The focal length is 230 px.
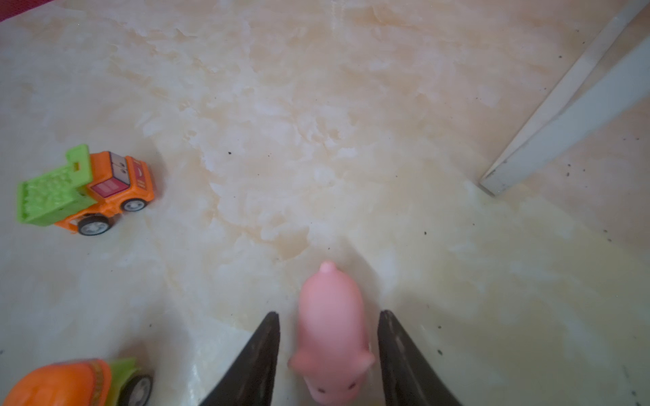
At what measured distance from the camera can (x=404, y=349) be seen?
7.1 cm

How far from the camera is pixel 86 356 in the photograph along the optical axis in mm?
110

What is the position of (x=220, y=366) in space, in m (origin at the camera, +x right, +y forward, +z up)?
(-0.050, 0.106, -0.076)

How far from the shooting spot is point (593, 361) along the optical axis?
3.95 inches

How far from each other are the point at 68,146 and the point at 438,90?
0.891ft

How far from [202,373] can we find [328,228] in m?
0.09

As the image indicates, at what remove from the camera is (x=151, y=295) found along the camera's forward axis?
0.392 feet

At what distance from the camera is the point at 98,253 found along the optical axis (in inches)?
5.10

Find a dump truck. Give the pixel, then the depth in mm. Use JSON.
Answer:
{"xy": [84, 189], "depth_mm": 114}

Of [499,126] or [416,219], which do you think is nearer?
[416,219]

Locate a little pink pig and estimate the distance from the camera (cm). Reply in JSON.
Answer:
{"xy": [330, 351], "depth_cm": 8.3}

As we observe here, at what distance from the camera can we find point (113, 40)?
21.2cm

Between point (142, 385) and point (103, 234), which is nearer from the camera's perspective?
point (142, 385)

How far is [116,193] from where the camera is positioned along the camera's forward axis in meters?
0.12

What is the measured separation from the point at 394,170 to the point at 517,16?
19.1 cm

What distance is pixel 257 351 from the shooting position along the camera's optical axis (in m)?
0.07

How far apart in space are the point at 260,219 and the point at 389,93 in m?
0.12

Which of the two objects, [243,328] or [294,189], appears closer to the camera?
[243,328]

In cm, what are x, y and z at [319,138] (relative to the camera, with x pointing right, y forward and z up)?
(-0.6, 15.6, 3.5)
